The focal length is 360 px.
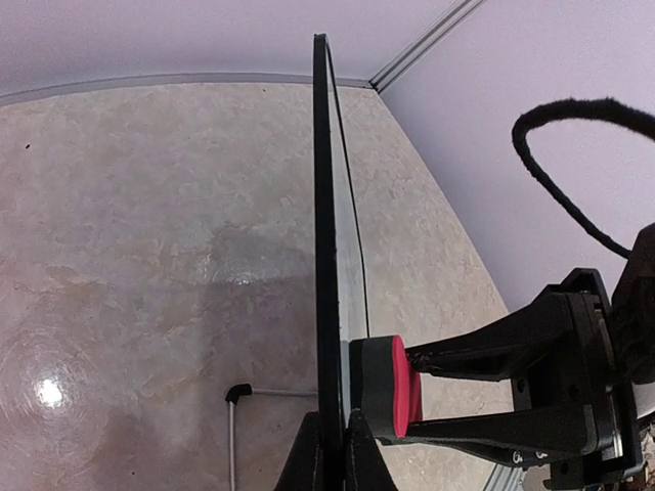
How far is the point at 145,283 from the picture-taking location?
0.938 ft

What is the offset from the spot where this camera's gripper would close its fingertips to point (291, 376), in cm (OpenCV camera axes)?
(-3.7, 7.6, 24.0)

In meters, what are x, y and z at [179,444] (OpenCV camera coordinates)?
(-0.120, 0.159, 0.244)

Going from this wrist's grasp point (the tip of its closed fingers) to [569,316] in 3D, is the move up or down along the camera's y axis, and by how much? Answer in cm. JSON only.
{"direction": "up", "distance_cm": 2.2}

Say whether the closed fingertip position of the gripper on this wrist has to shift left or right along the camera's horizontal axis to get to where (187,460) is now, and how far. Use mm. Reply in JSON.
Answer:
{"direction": "left", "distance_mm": 115}

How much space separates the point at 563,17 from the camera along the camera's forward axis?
48.5 centimetres

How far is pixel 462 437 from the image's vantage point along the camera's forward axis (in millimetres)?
116

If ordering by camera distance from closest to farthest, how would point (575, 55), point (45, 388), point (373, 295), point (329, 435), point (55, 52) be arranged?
point (329, 435)
point (45, 388)
point (55, 52)
point (373, 295)
point (575, 55)

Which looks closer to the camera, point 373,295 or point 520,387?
point 520,387

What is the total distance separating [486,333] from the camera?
13.5cm

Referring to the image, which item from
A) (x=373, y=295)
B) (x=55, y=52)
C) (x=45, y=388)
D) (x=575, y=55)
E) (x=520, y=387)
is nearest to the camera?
(x=520, y=387)

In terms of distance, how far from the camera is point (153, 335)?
0.271 m

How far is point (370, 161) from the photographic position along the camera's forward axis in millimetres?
588

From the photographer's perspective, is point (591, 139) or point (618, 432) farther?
point (591, 139)

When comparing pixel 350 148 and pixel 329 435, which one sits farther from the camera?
pixel 350 148

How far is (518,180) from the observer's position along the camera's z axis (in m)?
0.659

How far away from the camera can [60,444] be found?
0.186 meters

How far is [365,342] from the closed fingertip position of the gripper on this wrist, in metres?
0.042

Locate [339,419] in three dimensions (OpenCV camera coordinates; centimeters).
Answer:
(0.3, 4.1, 7.9)

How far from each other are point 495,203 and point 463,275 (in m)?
0.203

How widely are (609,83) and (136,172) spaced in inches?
29.77

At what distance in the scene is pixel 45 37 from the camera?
0.795 feet

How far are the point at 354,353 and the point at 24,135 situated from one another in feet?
1.183

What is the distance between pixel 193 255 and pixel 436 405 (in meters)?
0.357

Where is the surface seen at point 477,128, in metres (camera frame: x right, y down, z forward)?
(0.310, -0.245, 0.683)

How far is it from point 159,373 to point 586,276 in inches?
11.82

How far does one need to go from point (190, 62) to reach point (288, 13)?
0.498ft
